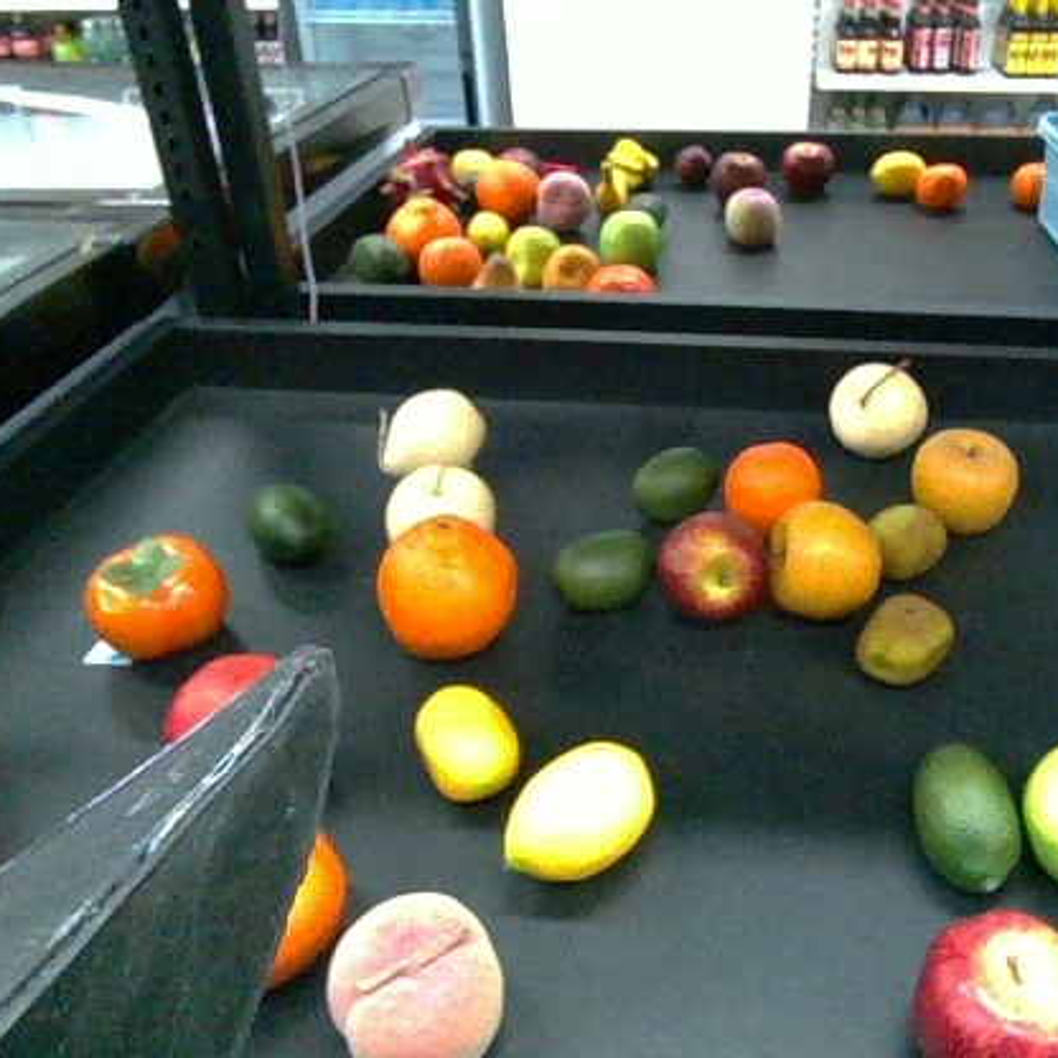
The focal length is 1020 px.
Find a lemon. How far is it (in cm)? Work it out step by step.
Location: (581, 807)
Edges: (522, 873), (639, 756)
Size in pixels = √((639 − 522)² + (873 − 756)²) = 165 px
Real size ≈ 9.0 cm
Depth = focal length × real size / size in pixels = 1020 × 9.0 / 165 = 55.6 cm
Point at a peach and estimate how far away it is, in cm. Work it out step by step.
Location: (418, 972)
Edges: (329, 975), (502, 975)
Size in pixels = 502 − 329 = 173 px
Real size ≈ 7.8 cm
Depth = focal length × real size / size in pixels = 1020 × 7.8 / 173 = 46.0 cm
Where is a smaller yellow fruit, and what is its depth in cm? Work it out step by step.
Location: (466, 741)
Edges: (440, 688), (494, 795)
Size in pixels = √((494 − 440)² + (795 − 688)²) = 120 px
Real size ≈ 7.6 cm
Depth = focal length × real size / size in pixels = 1020 × 7.6 / 120 = 64.6 cm
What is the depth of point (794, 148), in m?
1.89
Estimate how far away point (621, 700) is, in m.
0.70
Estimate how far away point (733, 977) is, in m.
0.53
